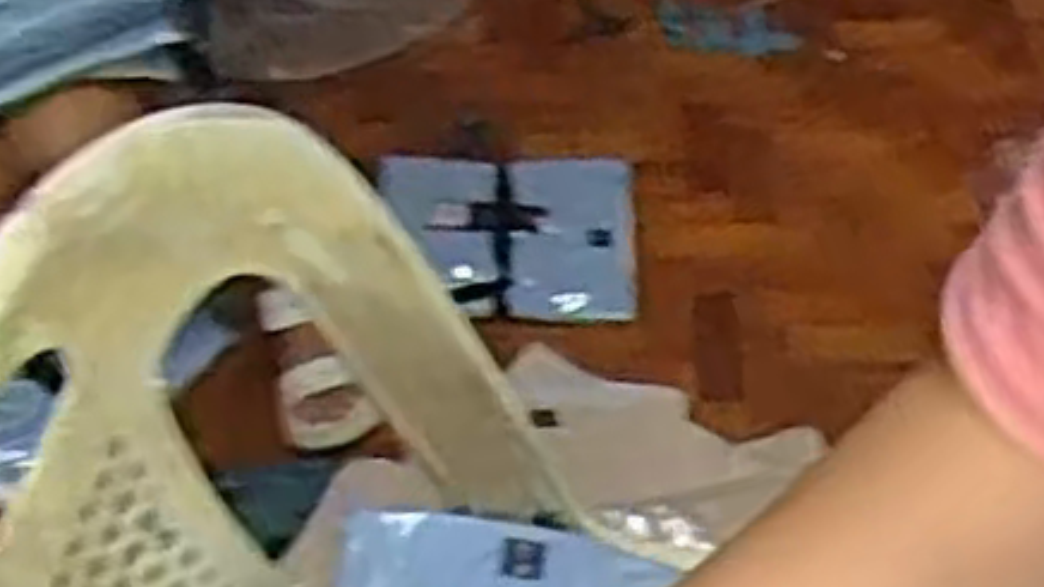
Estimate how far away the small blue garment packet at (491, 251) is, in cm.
165.1
